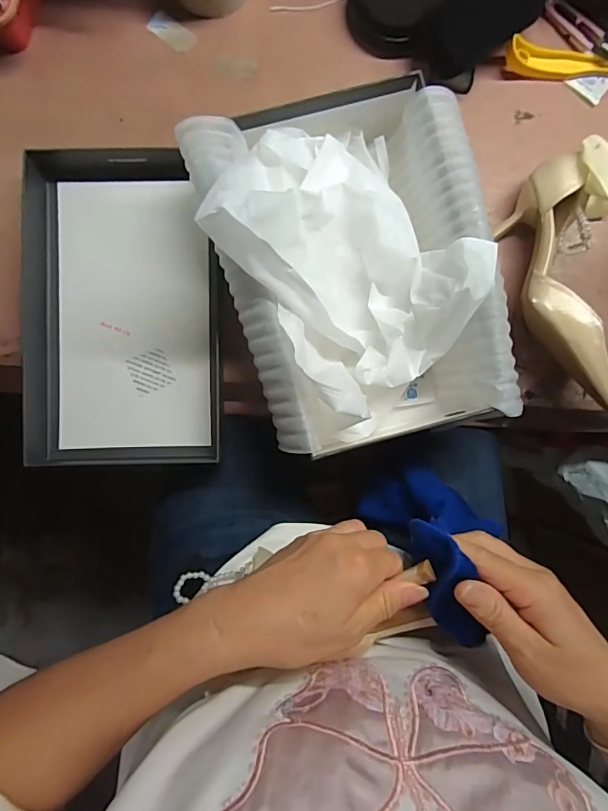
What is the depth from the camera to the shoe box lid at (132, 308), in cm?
47.2
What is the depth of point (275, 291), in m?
0.34
